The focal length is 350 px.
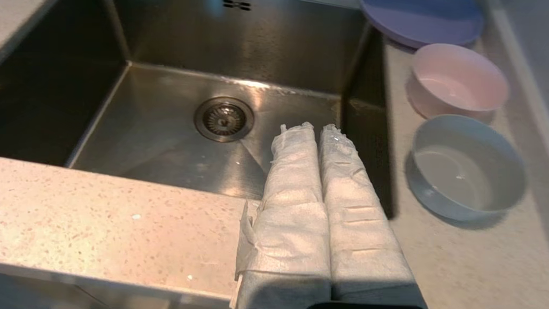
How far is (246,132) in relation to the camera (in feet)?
2.33

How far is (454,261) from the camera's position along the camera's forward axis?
0.34m

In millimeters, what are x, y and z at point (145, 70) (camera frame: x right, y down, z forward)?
(-290, -189, 781)

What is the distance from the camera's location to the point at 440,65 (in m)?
0.49

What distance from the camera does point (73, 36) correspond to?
0.60 metres

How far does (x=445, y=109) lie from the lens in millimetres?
415

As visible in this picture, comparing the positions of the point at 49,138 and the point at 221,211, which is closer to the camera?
the point at 221,211

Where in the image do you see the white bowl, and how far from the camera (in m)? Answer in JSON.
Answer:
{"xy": [466, 166], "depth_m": 0.405}

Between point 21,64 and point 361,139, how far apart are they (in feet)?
1.71

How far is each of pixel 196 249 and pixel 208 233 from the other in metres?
0.02

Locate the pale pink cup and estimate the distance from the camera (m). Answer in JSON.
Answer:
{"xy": [456, 79], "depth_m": 0.495}

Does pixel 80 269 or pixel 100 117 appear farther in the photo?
pixel 100 117

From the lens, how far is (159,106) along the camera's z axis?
726mm

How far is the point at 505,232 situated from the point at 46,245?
0.46 meters

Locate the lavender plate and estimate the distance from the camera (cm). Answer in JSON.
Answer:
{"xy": [422, 8], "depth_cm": 59.9}

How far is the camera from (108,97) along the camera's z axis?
0.72 m

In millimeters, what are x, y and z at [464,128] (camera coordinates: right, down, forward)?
(222, -30, 396)

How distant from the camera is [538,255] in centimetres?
35.0

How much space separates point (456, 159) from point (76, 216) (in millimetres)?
421

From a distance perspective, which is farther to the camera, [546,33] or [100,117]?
[100,117]
